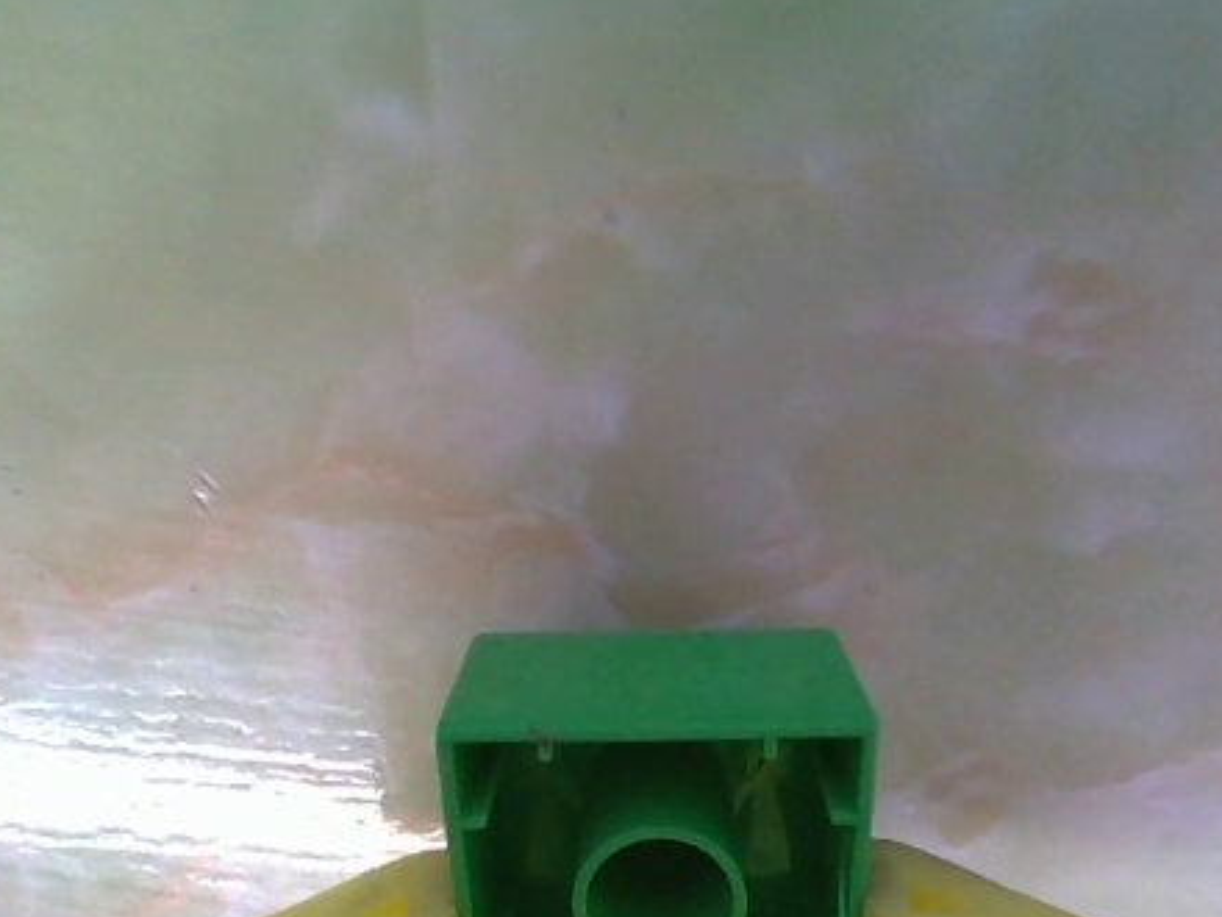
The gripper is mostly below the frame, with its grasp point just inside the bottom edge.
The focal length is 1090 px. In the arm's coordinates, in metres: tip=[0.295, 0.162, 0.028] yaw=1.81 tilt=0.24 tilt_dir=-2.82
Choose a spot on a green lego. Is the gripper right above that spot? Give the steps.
Green lego: pixel (659, 793)
Going straight down, the gripper lands at: (658, 906)
Offset right in the image ≈ 0.000 m
Offset up in the image ≈ 0.016 m
Image right, in the arm's axes = (cos(yaw), sin(yaw)) = (cos(1.81), sin(1.81)) = (-0.237, 0.972)
Image up, in the arm's axes = (-sin(yaw), cos(yaw)) = (-0.972, -0.237)
Move = offset right × image right + offset up × image up = 0.000 × (-0.237, 0.972) + 0.016 × (-0.972, -0.237) = (-0.016, -0.004) m
Target = tip + move = (0.295, 0.162) + (-0.016, -0.004) = (0.279, 0.158) m
Distance to move = √((-0.016)² + (-0.004)²) = 0.016 m
Lined up (within 0.02 m)? 0.016 < 0.02, so yes
